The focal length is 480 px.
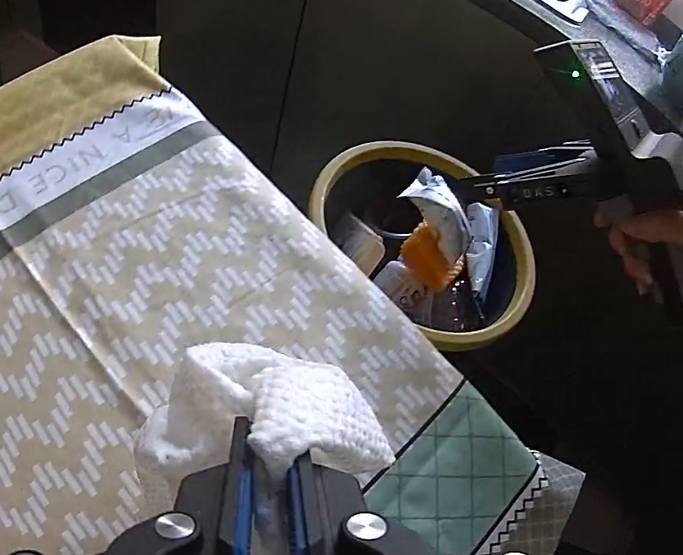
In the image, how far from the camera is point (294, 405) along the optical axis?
111 millimetres

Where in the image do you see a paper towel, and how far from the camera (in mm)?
[311,421], 109 mm

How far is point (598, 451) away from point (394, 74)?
0.98m

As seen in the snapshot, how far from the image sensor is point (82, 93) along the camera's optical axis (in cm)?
35.5

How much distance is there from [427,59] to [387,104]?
12.7 centimetres

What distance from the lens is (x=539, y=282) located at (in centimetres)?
84.8

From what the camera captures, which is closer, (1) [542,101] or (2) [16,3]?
(1) [542,101]

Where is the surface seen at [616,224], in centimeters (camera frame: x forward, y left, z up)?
(28.9, -18.8, 3.8)

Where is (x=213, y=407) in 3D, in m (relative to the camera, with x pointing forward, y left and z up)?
(0.116, 0.032, -0.033)

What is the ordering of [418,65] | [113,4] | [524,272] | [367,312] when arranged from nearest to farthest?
[367,312] < [524,272] < [418,65] < [113,4]

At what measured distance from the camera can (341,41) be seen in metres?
0.76

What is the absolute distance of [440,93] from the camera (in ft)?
2.38

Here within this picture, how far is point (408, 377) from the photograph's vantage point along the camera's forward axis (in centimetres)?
31.2

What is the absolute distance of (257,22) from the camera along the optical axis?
0.83m

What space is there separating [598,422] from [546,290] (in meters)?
0.40

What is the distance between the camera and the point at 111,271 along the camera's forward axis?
29.2 centimetres

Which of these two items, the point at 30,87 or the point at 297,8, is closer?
the point at 30,87

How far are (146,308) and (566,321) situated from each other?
2.653 ft
